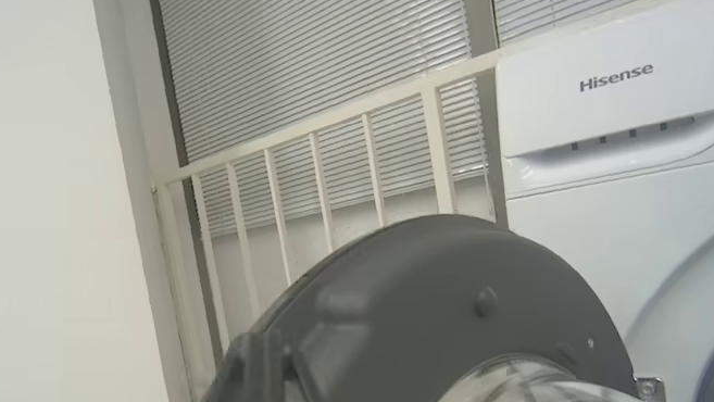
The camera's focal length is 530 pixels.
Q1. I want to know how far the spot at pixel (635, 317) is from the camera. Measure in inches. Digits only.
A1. 19.7

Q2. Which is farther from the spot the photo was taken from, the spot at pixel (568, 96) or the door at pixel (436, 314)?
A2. spot at pixel (568, 96)

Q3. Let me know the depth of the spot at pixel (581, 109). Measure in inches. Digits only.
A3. 20.6

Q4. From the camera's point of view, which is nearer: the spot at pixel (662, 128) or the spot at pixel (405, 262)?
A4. spot at pixel (405, 262)

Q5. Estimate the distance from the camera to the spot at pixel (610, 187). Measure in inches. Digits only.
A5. 20.1

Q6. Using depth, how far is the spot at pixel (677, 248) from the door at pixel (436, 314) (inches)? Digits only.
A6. 12.5

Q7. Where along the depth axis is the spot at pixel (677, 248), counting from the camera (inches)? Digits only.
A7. 19.0

